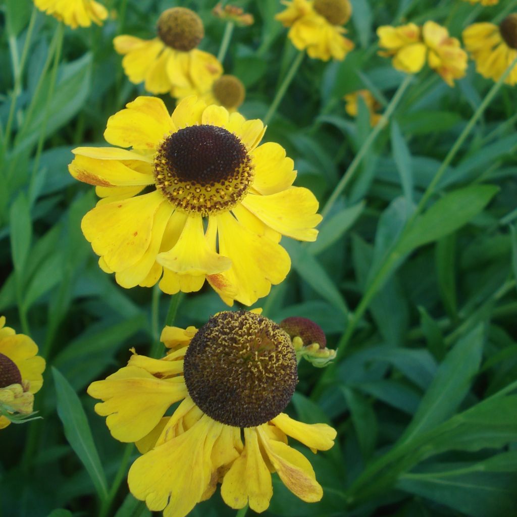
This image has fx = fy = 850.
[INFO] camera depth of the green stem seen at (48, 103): 0.261 m
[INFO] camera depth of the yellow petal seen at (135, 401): 0.171 m
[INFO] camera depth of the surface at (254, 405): 0.168 m
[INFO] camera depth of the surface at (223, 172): 0.182 m
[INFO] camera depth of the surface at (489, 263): 0.353 m
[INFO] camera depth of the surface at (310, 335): 0.194 m
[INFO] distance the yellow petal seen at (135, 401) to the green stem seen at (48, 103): 0.124 m
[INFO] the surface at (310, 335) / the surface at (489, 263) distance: 0.180 m
